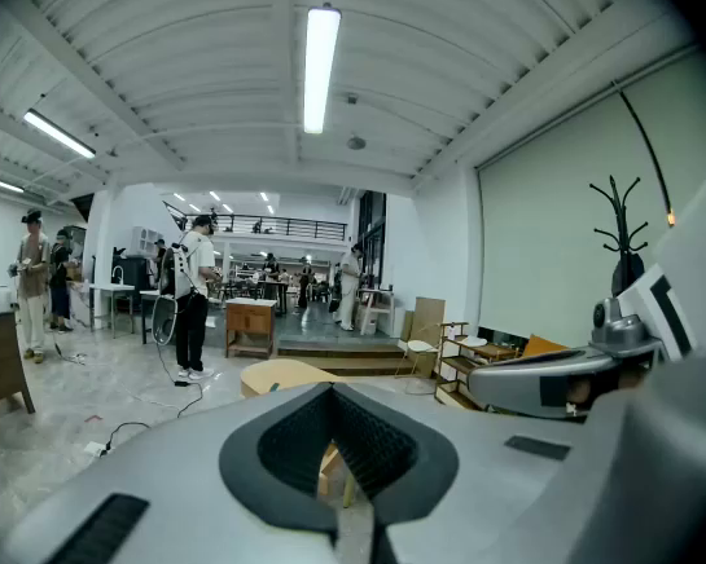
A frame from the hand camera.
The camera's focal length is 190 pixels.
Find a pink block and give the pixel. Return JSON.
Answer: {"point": null}
The person near column 193, row 298 is how far from the camera (m)? Return JSON.
Answer: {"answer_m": 1.48}
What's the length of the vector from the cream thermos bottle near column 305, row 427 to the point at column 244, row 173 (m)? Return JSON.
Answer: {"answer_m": null}
